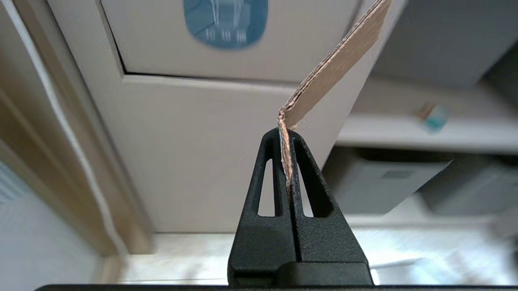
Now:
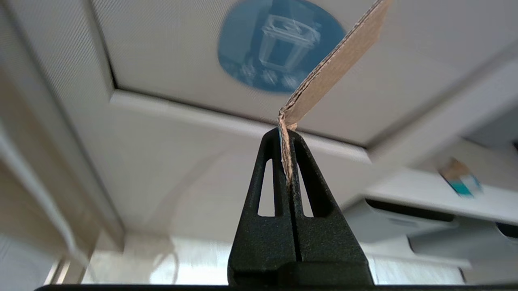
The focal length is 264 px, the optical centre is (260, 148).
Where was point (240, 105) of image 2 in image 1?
[215, 62]
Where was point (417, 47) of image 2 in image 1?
out of view
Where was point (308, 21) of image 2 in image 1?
out of view
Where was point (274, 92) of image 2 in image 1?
[235, 46]
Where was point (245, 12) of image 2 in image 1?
out of view
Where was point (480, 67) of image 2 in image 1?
out of view
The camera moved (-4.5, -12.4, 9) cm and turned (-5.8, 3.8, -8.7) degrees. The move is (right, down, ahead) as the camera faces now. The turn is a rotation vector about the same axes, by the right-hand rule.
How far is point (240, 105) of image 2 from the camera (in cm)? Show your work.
Match in image 1: (215, 62)
Lens distortion: small
Corrected for the turn = (215, 62) rotated by (5.8, -3.8, 8.7) degrees = (211, 23)
Parallax in y = 23 - 105 = -82 px
Pixels from centre = 23 - 148 = -125 px
Depth = (focal length · move down - pixels from centre · move ahead) / parallax = (264 · (-12.4) - (-125) · 9) / (-82) = (-3273.6 - (-1125)) / (-82) = -2148.6 / (-82) = 26.2 cm
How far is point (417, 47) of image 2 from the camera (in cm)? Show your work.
Match in image 1: out of view, so can't triangulate
Depth by eye ≈ 18.6 cm
